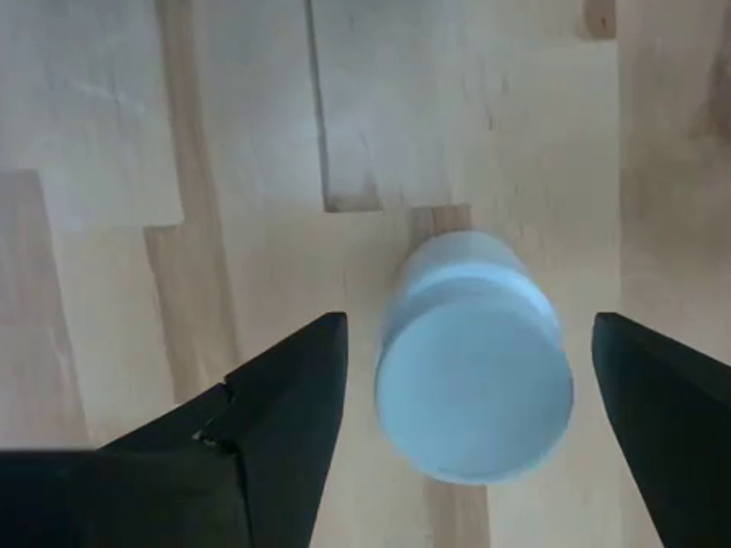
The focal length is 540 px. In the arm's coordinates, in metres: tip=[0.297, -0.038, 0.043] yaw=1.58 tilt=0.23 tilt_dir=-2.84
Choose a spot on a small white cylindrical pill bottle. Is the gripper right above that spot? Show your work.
Small white cylindrical pill bottle: at (473, 357)
Going straight down, the gripper lands at: (482, 343)
Error right in the image ≈ -0.002 m
Error up in the image ≈ 0.003 m
Image right, in the arm's axes = (cos(yaw), sin(yaw)) = (cos(1.58), sin(1.58)) = (-0.009, 1.000)
Image up, in the arm's axes = (-sin(yaw), cos(yaw)) = (-1.000, -0.009)
Move = error right · image right + error up · image up = -0.002 · (-0.009, 1.000) + 0.003 · (-1.000, -0.009) = (-0.003, -0.002) m
Target = tip + move = (0.297, -0.038) + (-0.003, -0.002) = (0.294, -0.040) m
Length of the move = √((-0.003)² + (-0.002)²) = 0.004 m
Lined up (within 0.02 m)? 0.004 < 0.02, so yes
